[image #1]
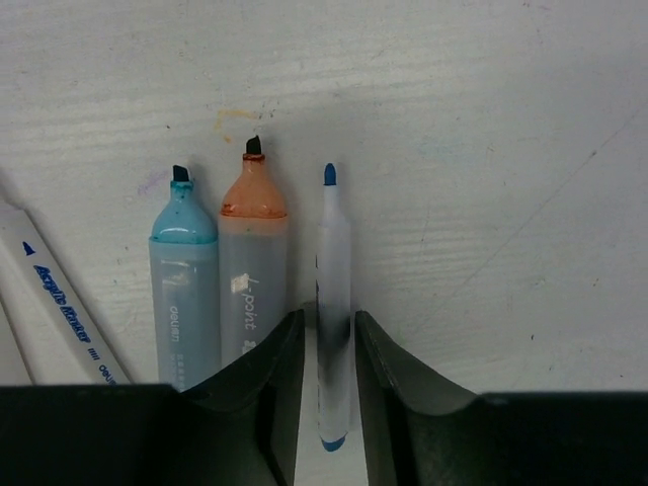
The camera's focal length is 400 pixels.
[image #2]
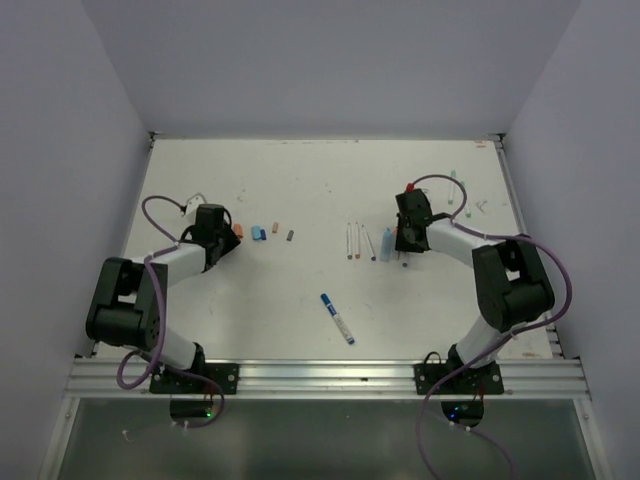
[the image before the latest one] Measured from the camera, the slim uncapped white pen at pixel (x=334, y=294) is 14 cm away.
